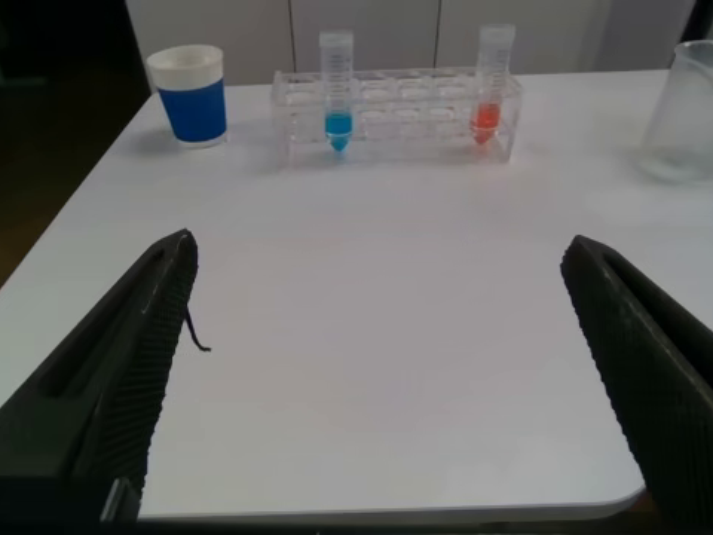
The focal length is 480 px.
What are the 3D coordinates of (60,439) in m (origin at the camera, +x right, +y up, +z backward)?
(-0.040, -0.023, -0.063)

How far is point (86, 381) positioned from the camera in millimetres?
74

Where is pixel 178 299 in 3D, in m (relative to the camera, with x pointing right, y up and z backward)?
(-0.038, -0.007, -0.102)

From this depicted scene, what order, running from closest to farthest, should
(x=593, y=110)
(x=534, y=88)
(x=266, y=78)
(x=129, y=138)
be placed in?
(x=129, y=138)
(x=593, y=110)
(x=534, y=88)
(x=266, y=78)

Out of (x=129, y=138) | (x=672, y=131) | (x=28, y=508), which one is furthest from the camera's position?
(x=129, y=138)

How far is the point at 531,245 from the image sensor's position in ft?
1.281

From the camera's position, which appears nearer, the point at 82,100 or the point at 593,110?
the point at 593,110

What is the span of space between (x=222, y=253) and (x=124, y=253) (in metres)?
0.083

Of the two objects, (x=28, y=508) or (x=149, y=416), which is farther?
(x=149, y=416)

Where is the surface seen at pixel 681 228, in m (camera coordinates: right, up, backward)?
(0.269, 0.033, -0.407)

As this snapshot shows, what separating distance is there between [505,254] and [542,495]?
18.8cm

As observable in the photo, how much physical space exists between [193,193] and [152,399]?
0.399 m

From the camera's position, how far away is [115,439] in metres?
0.072

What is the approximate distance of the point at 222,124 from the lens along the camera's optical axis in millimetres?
523

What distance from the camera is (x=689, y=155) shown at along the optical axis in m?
0.451

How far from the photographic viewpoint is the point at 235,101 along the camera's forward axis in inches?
24.61

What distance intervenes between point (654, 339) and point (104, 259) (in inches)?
15.48

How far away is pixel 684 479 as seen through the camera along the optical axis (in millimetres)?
76

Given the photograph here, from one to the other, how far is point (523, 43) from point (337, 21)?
0.483 meters

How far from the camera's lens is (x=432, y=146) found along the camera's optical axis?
0.493 meters

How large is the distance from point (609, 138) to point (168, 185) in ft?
1.540

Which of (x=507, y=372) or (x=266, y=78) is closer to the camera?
(x=507, y=372)

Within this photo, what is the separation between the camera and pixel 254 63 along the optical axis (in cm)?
130.4
